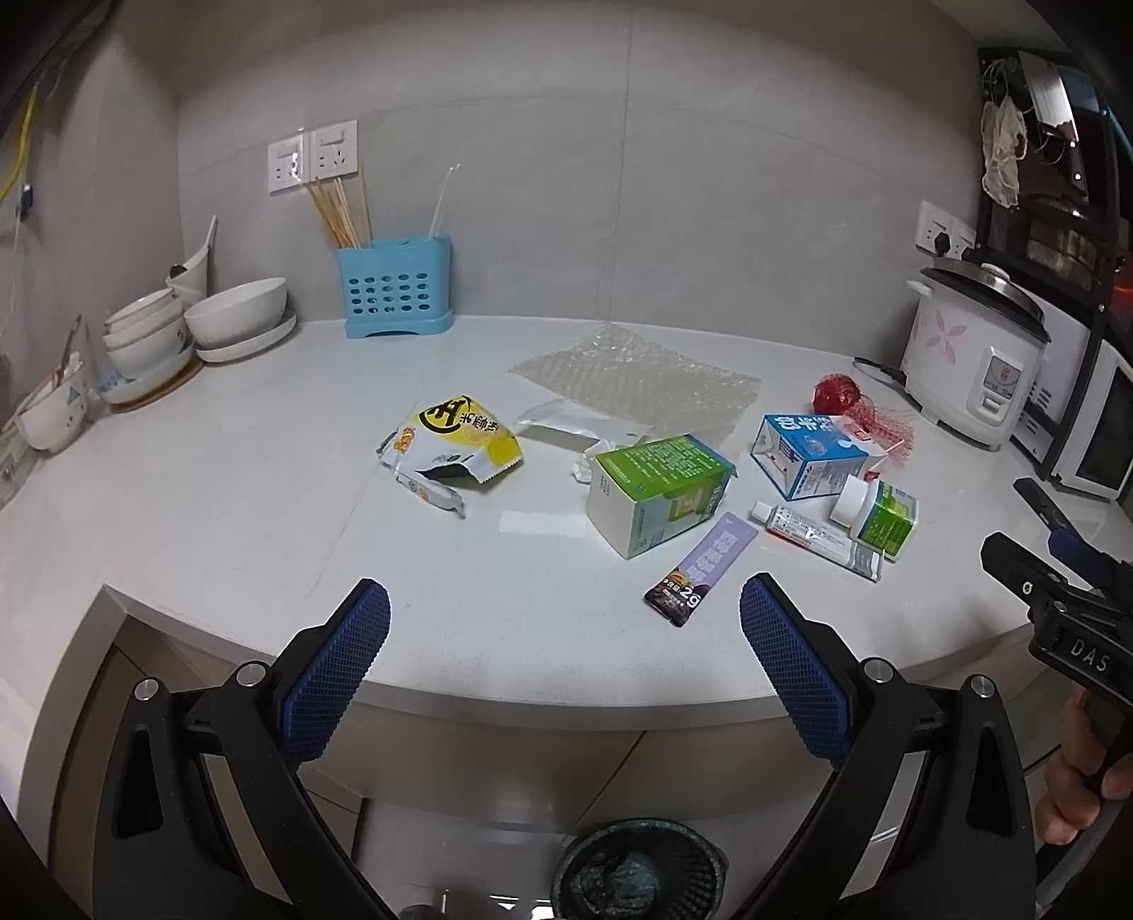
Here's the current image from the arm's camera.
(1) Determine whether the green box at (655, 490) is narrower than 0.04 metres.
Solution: No
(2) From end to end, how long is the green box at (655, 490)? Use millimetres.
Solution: 89
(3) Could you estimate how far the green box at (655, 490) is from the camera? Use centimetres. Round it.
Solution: 23
